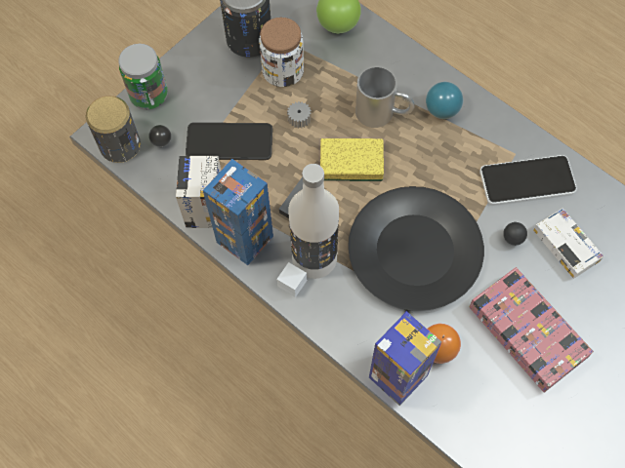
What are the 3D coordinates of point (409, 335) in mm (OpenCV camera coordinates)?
(137, 144, 1246)

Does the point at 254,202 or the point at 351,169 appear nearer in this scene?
the point at 254,202

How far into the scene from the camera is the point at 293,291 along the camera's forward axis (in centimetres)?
144.4

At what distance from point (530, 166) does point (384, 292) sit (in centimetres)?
35.7

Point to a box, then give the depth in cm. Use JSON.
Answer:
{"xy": [239, 211], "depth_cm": 131.4}

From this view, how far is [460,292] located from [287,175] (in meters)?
0.367

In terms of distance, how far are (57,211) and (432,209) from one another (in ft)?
3.634

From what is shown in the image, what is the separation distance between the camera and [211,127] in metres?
1.594

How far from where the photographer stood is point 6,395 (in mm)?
2035

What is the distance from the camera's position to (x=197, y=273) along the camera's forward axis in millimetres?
2157

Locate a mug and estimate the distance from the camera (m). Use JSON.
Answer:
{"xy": [378, 87], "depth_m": 1.598}

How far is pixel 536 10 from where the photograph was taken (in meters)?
2.479

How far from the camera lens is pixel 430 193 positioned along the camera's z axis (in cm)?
152.7

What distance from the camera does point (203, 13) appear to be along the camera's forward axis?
2.484 metres

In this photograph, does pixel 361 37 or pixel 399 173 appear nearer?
pixel 399 173

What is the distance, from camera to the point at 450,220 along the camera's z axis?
1.512 m

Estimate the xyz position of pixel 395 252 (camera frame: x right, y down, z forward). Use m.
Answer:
(0.140, 0.031, 1.494)

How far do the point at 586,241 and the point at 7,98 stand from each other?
1603 mm
